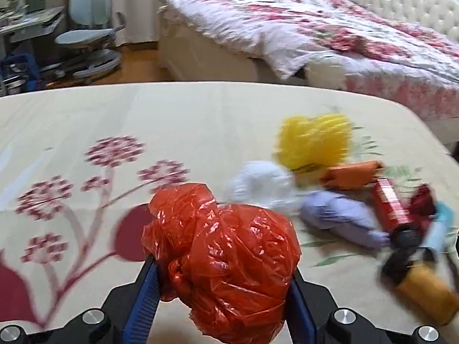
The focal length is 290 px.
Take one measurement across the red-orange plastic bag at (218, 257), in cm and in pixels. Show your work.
True size ≈ 4.7 cm
Edge pixels: (193, 322), (239, 204)
Apparent size = √((239 - 193)² + (322 - 204)²) = 127 px
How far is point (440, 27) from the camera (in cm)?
155.8
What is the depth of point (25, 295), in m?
0.152
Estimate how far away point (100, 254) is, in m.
0.183
